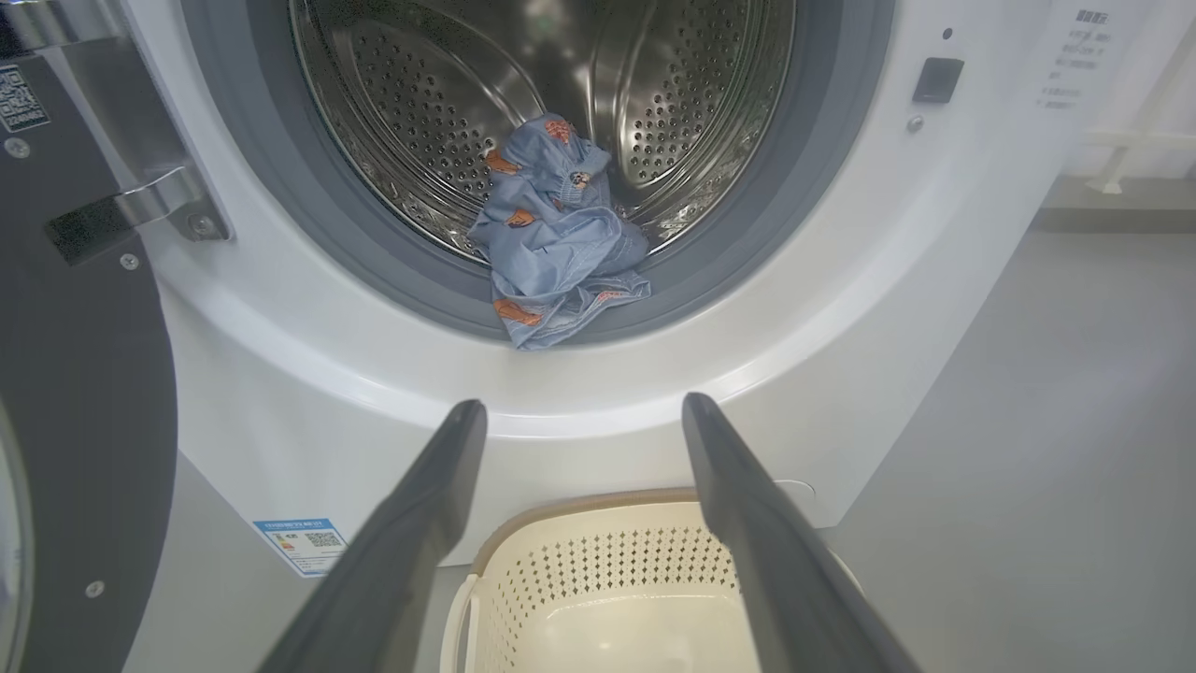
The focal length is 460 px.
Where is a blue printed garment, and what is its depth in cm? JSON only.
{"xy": [562, 249], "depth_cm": 29.9}
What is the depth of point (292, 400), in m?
0.31
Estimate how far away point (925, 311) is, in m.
0.32
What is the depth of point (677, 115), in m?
0.59
